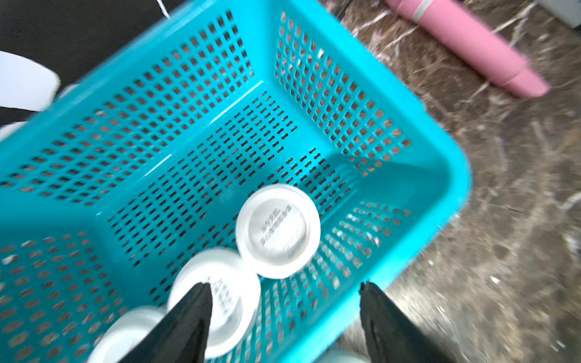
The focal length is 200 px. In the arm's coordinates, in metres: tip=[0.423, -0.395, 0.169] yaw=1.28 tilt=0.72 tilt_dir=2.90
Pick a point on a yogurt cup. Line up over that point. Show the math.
Yogurt cup: pixel (279, 222)
Spot straight below the gripper: (289, 266)
Offset right in the picture ~ -0.009 m
Offset up in the picture ~ 0.032 m
Picture right, in the arm's axes = (cos(yaw), sin(yaw)) = (cos(1.28), sin(1.28)) = (0.287, 0.958)
Picture up, in the arm's axes = (-sin(yaw), cos(yaw)) = (-0.958, 0.287)
Move = offset right * picture right + offset up * picture up = -0.009 * (0.287, 0.958) + 0.032 * (-0.958, 0.287) = (-0.033, 0.001) m
Goal = tip + move = (0.423, -0.395) + (-0.033, 0.001) = (0.390, -0.394) m
Length of the move = sqrt((-0.033)**2 + 0.001**2) = 0.033 m
Already lined up (within 0.02 m)? 0.033 >= 0.02, so no
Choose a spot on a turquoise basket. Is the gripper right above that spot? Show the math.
Turquoise basket: pixel (247, 97)
Spot straight below the gripper: (289, 266)
Offset right in the picture ~ -0.057 m
Offset up in the picture ~ 0.190 m
Picture right, in the arm's axes = (cos(yaw), sin(yaw)) = (cos(1.28), sin(1.28)) = (0.287, 0.958)
Picture up, in the arm's axes = (-sin(yaw), cos(yaw)) = (-0.958, 0.287)
Move = offset right * picture right + offset up * picture up = -0.057 * (0.287, 0.958) + 0.190 * (-0.958, 0.287) = (-0.198, 0.000) m
Goal = tip + move = (0.423, -0.395) + (-0.198, 0.000) = (0.225, -0.395) m
Length of the move = sqrt((-0.198)**2 + 0.000**2) = 0.198 m
Lined up (within 0.02 m)? 0.198 >= 0.02, so no
